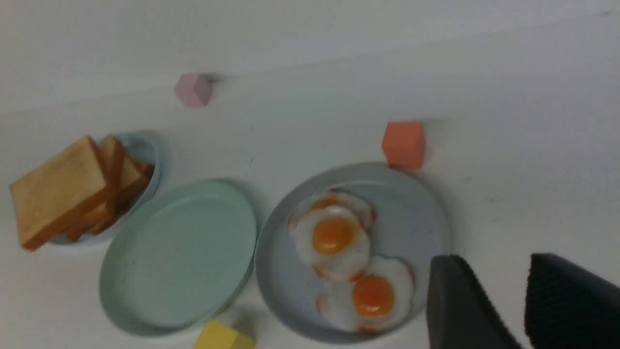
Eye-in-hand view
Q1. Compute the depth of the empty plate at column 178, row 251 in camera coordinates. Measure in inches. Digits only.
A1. 19.1

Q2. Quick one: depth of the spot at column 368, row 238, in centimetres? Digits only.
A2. 40.6

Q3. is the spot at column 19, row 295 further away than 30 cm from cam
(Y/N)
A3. Y.

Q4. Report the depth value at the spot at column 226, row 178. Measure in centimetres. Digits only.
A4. 52.8

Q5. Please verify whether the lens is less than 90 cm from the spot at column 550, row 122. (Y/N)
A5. Y.

